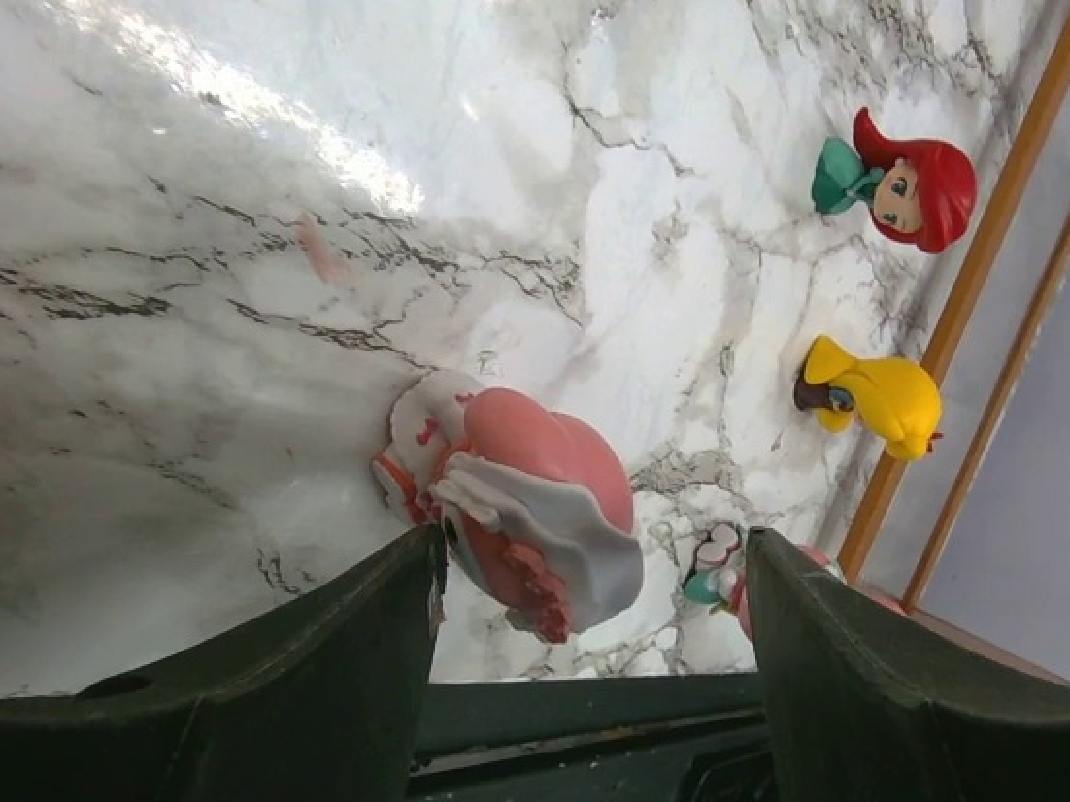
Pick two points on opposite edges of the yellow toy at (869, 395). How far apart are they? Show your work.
Real size ≈ 5.5 cm
Edges: (803, 368), (936, 423)
Apparent size = √((936 − 803)² + (423 − 368)²) = 144 px
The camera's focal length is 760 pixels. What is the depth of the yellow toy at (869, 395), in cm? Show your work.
Distance = focal length × real size / apparent size = 760 × 5.5 / 144 = 29.0 cm
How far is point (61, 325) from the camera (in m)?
0.113
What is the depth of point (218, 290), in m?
0.129
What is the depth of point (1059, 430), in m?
0.685
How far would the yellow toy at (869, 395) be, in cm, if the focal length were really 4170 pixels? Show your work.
Distance = focal length × real size / apparent size = 4170 × 5.5 / 144 = 159.3 cm
